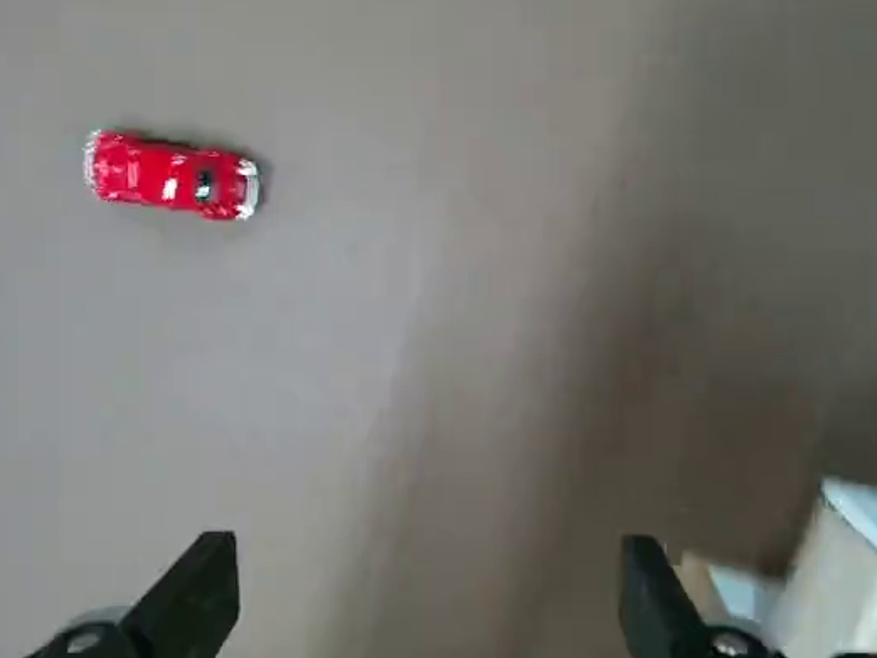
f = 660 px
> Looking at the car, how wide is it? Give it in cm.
4.1 cm.
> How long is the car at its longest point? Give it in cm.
11.9 cm.
